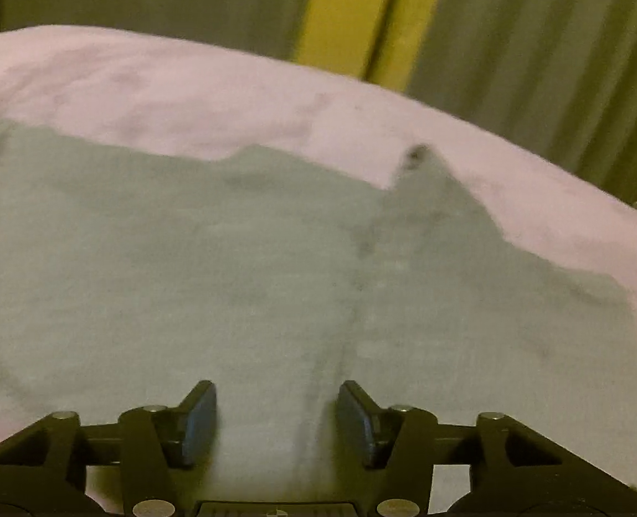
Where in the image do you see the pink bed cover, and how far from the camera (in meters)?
[175,74], 0.434 meters

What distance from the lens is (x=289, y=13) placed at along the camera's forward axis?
106.8 cm

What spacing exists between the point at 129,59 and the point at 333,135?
275mm

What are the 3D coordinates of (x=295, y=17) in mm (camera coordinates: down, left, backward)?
(-711, 51, -1075)

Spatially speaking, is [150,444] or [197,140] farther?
[197,140]

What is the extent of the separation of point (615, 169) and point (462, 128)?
1092mm

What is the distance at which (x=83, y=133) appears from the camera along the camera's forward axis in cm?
31.8

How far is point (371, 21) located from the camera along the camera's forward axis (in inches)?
41.19

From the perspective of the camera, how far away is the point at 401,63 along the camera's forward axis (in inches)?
45.50

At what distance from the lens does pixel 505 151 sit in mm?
561

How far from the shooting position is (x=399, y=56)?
44.94 inches

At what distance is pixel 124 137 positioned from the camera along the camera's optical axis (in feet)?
1.076

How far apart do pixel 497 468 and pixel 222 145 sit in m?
0.337

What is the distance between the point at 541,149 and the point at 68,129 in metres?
1.375

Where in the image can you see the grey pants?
(142,279)

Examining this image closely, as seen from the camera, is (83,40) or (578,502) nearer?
(578,502)

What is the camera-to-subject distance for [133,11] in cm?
107.6

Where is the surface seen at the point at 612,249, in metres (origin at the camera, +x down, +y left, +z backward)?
(-0.022, -0.411, -0.473)

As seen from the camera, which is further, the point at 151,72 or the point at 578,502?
the point at 151,72
